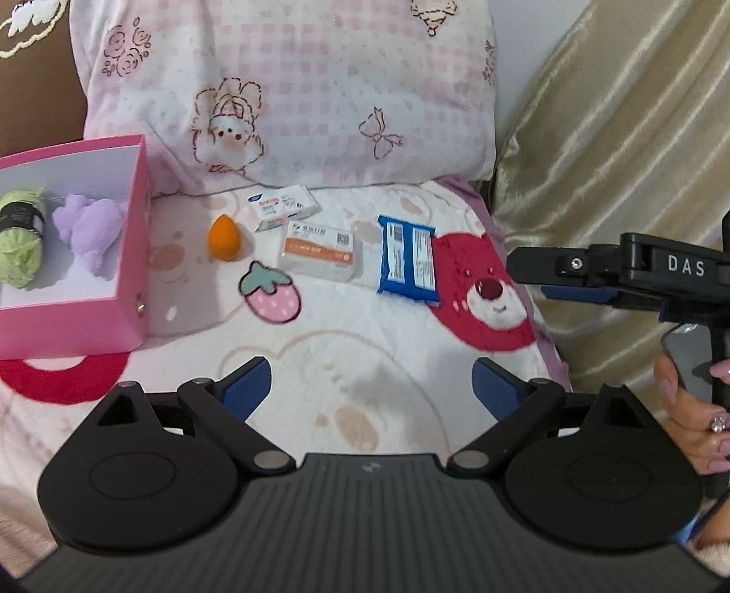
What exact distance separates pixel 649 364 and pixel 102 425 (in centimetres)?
87.0

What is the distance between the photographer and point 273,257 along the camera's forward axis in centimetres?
39.4

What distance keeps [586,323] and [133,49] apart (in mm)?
950

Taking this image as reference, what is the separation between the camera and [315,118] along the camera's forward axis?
40.9cm

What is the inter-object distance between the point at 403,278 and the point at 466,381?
0.146m

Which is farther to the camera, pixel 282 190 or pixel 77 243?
pixel 282 190

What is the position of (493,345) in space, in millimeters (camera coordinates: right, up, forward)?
(164, -80, 424)

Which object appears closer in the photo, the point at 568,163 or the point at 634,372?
the point at 634,372

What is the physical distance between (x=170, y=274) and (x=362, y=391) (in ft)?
0.803

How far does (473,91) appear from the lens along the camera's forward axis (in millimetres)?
476

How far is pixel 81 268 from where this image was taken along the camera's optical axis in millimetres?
289

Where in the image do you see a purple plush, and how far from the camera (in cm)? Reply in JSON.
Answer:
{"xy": [91, 231], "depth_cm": 28.3}

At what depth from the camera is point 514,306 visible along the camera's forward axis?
0.476 m

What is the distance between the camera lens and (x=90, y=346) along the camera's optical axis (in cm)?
23.8

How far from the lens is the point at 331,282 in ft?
1.322

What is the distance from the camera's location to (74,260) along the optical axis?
0.945 feet

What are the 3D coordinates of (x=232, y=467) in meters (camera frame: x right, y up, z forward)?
(-0.027, -0.036, 0.056)

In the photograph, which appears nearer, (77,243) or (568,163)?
(77,243)
